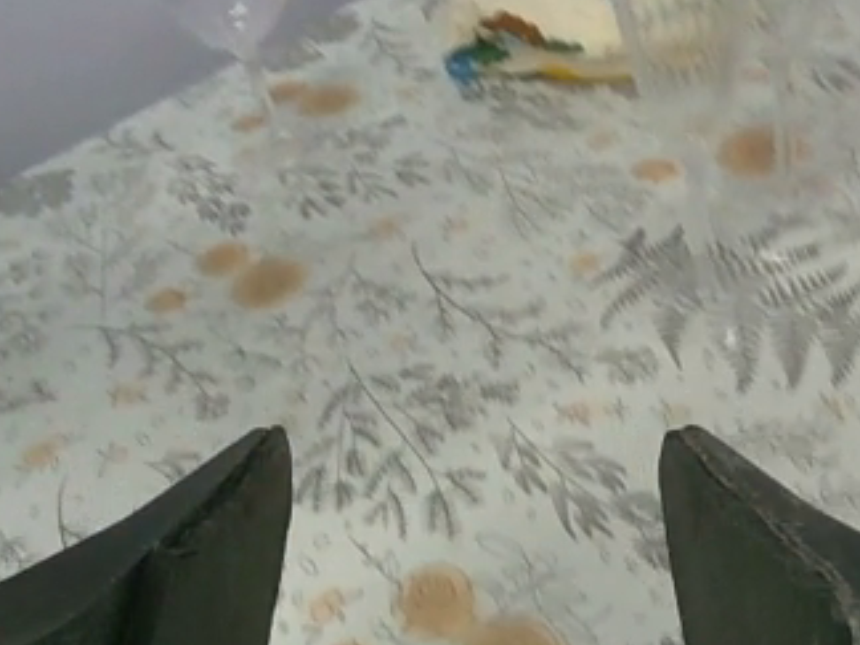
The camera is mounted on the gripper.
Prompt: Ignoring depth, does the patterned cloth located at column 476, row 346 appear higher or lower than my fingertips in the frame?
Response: Higher.

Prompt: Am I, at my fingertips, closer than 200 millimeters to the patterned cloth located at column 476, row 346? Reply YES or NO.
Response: NO.

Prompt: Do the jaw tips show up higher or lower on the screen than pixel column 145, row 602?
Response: Higher.

